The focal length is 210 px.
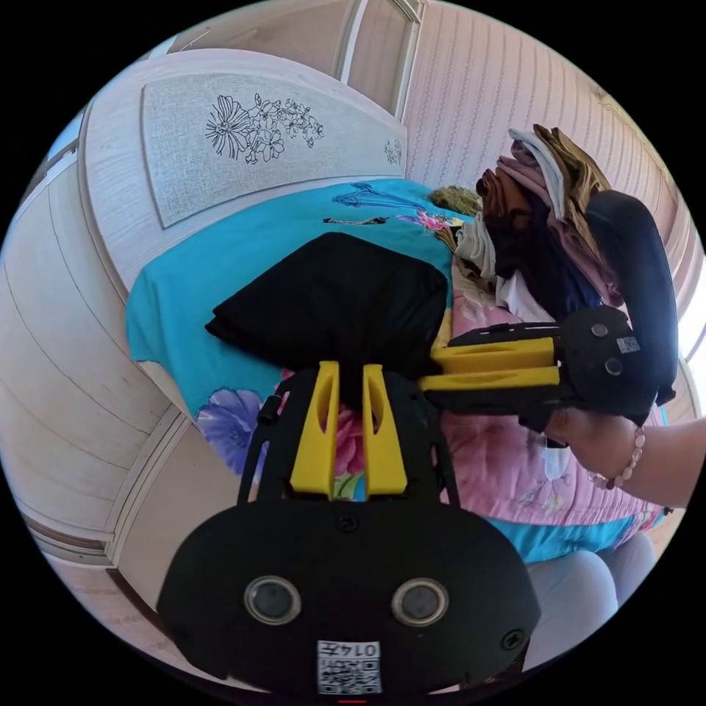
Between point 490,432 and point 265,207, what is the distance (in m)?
0.67

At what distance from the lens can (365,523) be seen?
0.05m

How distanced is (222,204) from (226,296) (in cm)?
33.2

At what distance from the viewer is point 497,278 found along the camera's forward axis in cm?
29.2

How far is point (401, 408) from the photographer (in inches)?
3.52

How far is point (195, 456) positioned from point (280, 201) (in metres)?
0.95

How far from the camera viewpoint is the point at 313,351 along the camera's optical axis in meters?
0.20

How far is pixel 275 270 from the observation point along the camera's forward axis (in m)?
0.26

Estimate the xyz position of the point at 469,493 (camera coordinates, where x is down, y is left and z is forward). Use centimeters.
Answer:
(12.5, -10.6, 15.4)

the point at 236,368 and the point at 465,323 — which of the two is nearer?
the point at 236,368

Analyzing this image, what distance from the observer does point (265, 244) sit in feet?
1.08

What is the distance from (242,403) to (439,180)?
2.07m

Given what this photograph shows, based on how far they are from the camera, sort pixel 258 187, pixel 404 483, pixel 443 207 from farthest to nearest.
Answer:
1. pixel 443 207
2. pixel 258 187
3. pixel 404 483

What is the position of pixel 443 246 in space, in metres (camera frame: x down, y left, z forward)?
(-0.302, -0.232, 0.479)

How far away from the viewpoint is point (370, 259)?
0.31m

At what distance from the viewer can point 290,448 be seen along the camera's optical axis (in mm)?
70

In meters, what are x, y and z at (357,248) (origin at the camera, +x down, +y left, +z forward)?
(-0.193, -0.001, 0.332)

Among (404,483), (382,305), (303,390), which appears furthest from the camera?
(382,305)

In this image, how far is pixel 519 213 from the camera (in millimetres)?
215

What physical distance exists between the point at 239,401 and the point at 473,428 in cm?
23.7

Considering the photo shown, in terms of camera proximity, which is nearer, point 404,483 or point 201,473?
point 404,483

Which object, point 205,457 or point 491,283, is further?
point 205,457

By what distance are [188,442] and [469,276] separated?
109.5 cm
